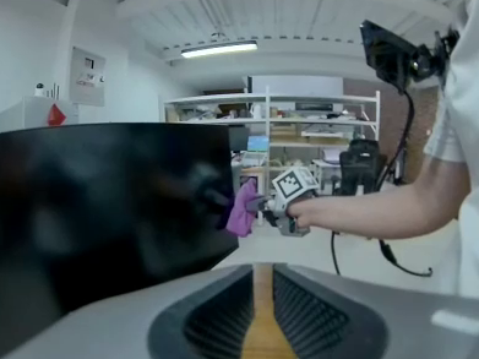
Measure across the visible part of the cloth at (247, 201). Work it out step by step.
Real size ~ 16.7 cm
Opposite edges: (236, 236), (254, 180)
Apparent size = sqrt((254 - 236)**2 + (236 - 180)**2) = 59 px
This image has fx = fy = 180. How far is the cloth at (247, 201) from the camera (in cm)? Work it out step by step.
Distance = focal length * real size / apparent size = 180 * 16.7 / 59 = 50.9 cm
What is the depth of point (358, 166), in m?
1.833
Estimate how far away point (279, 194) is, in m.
0.424
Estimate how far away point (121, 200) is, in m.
0.252
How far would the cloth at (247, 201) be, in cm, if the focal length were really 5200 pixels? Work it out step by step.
Distance = focal length * real size / apparent size = 5200 * 16.7 / 59 = 1471.9 cm
